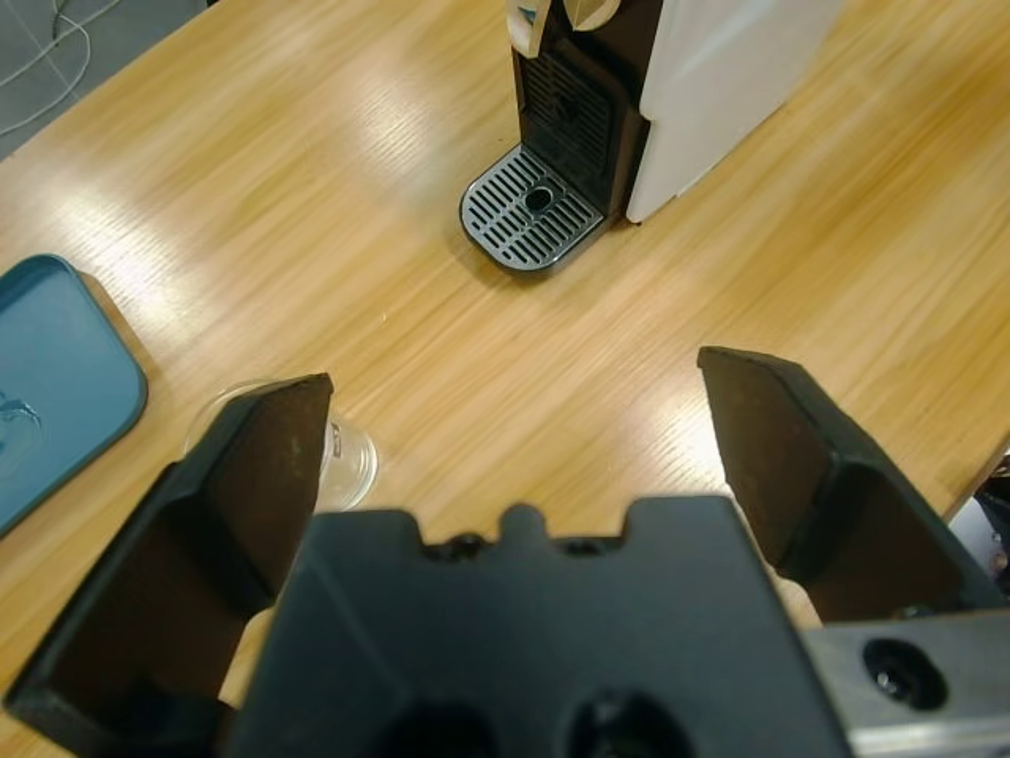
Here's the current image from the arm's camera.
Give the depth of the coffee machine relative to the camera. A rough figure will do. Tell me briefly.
It's roughly 230 mm from the lens.

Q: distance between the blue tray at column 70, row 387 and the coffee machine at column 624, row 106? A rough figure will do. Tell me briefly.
I get 404 mm.

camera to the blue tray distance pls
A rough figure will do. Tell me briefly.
The blue tray sits about 327 mm away.

